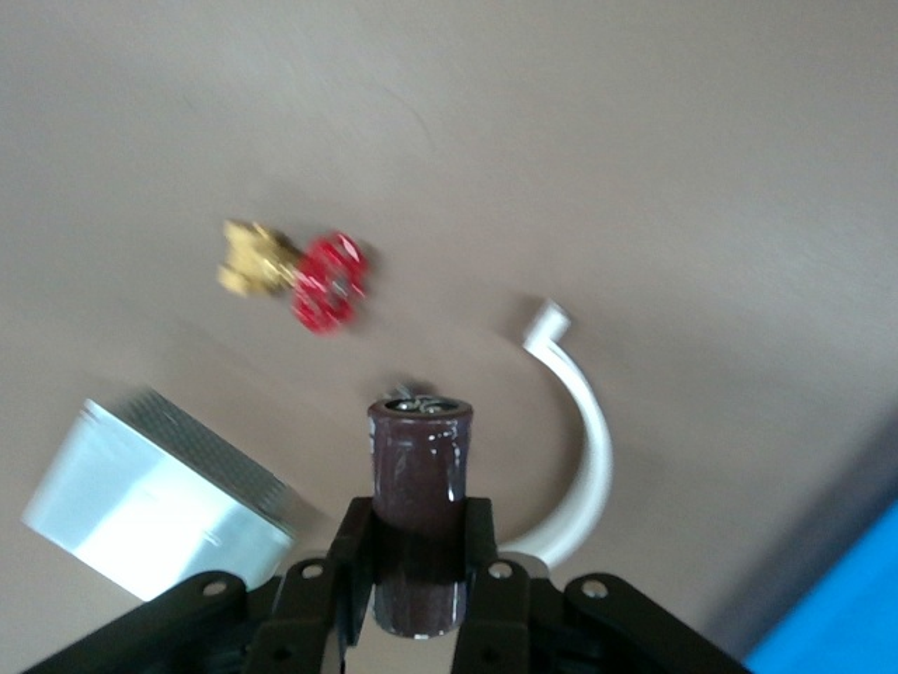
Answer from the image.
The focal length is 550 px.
Q: How wide is the brown electrolytic capacitor from the gripper's point of view? Use a full sentence.
A: The width across the brown electrolytic capacitor works out to 2.3 cm.
Q: Could you tell me how long the brown electrolytic capacitor is in the real world? Use a full sentence.
A: The overall length of the brown electrolytic capacitor works out to 6.5 cm.
Q: How far from the camera would you say the brown electrolytic capacitor is? Use a full sentence.
A: The brown electrolytic capacitor sits 14.0 cm from the camera.
